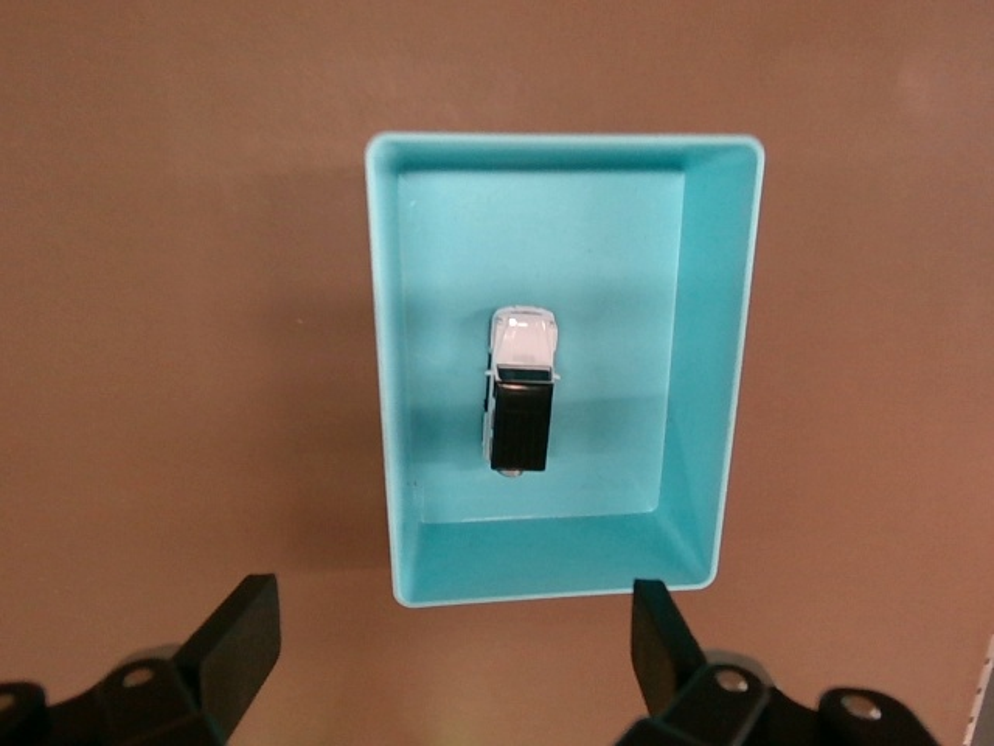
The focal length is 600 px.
how much to move the arm left or right and up or down so it lines up with the white jeep toy located at (521,390)
I need it in inches.
Answer:
Right by 1.1 inches, then up by 0.7 inches.
How far should I advance the hand so its fingertips are level with the white jeep toy located at (521,390) (inches)?
Answer:
10.6 inches.
